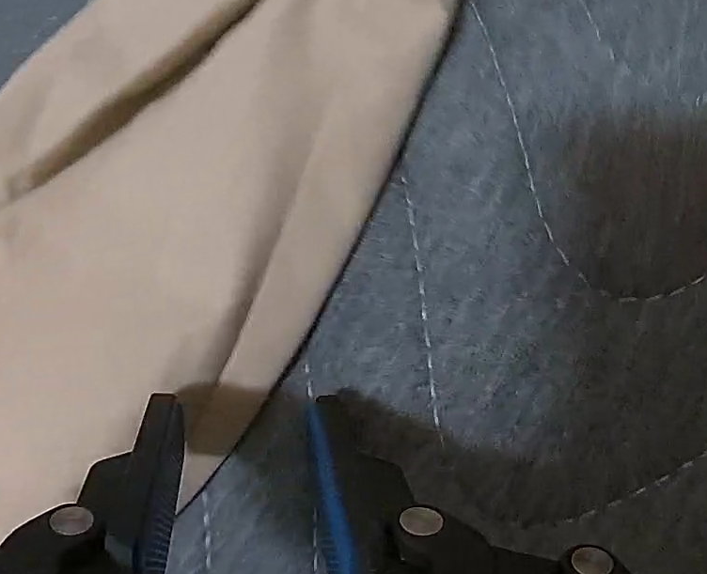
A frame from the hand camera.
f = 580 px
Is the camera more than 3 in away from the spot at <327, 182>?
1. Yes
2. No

1. Yes

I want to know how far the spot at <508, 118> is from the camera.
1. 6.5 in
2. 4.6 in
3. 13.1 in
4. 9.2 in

2. 4.6 in

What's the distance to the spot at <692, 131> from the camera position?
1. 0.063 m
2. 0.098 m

2. 0.098 m

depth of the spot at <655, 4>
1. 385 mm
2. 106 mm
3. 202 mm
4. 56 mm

2. 106 mm

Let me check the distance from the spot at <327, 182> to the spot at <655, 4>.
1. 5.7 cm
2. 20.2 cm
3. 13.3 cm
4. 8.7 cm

4. 8.7 cm

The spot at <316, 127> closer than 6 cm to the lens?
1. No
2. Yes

1. No

